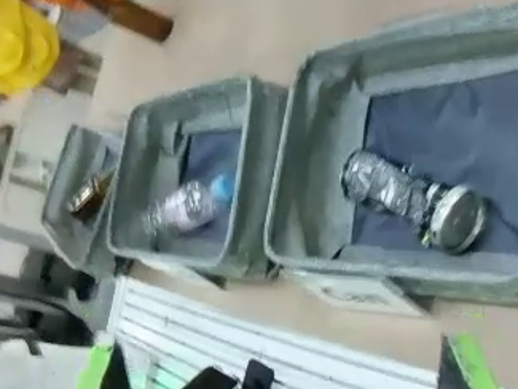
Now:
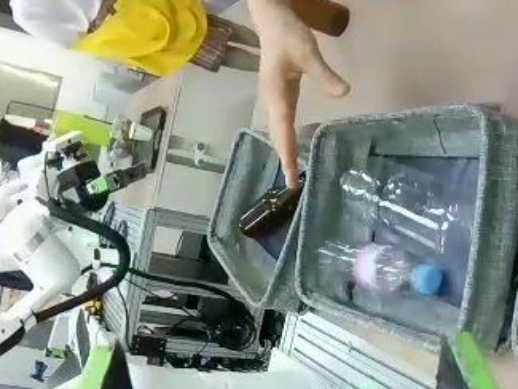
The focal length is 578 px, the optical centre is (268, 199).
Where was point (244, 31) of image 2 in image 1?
[93, 56]
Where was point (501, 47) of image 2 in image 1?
[284, 39]
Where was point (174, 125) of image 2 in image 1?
[20, 141]
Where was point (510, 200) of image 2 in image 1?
[272, 146]
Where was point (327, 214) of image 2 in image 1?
[138, 178]
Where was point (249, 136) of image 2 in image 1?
[80, 127]
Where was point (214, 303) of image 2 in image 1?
[54, 319]
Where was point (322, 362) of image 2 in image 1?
[142, 337]
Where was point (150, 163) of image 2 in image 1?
out of view
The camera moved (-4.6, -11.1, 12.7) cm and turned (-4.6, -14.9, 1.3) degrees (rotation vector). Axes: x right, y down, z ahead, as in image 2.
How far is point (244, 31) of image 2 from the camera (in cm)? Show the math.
In image 1: (93, 56)
Lens distortion: too large to triangulate
Estimated depth ≈ 279.3 cm
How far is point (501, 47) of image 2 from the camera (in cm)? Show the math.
In image 1: (284, 39)
Lens distortion: too large to triangulate
Estimated depth ≈ 58.5 cm
